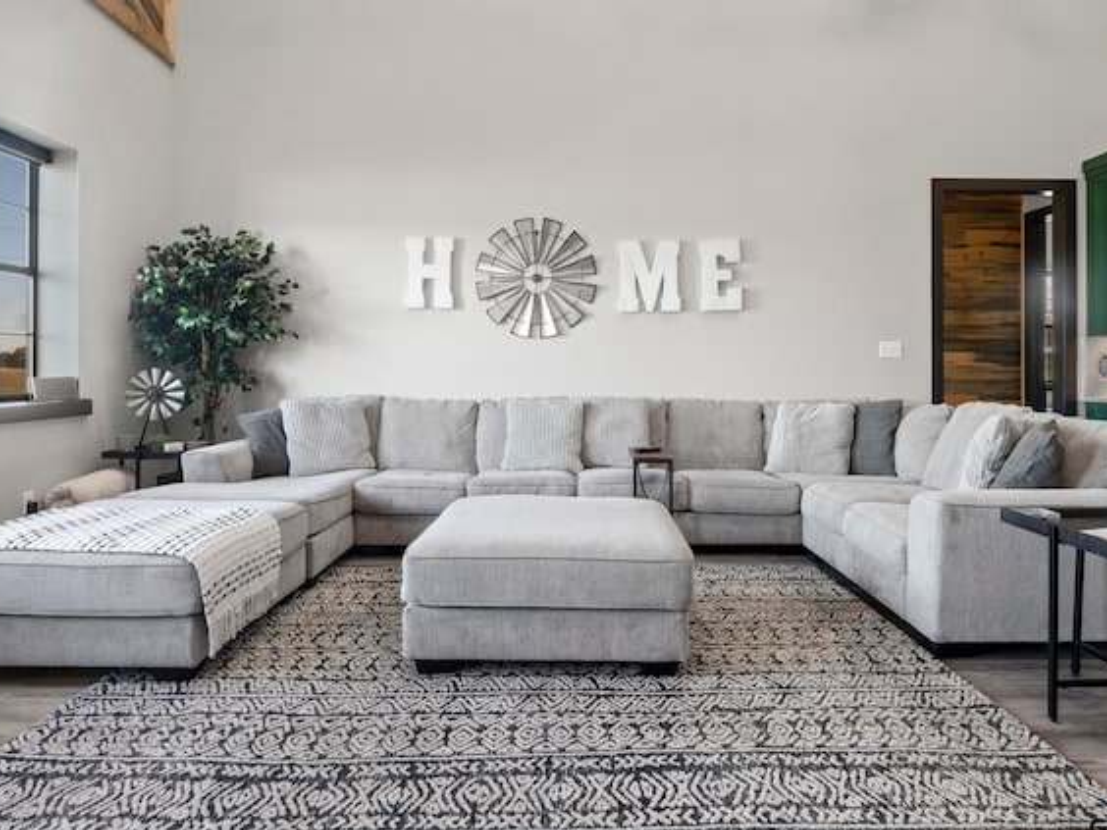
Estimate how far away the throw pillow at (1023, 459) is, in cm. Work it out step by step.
Endpoints: (991, 482), (1060, 482)
Actual size ≈ 26.7 cm
Size in pixels = 1060 - 991 = 69 px
Focal length ≈ 860 px
Distance from the camera = focal length × actual size / size in pixels = 860 × 26.7 / 69 = 332.8 cm
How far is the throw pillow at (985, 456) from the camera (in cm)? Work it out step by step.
Endpoints: (1008, 414), (964, 490)
Actual size ≈ 35.5 cm
Size in pixels = √((1008 - 964)² + (490 - 414)²) = 88 px
Distance from the camera = focal length × actual size / size in pixels = 860 × 35.5 / 88 = 346.9 cm
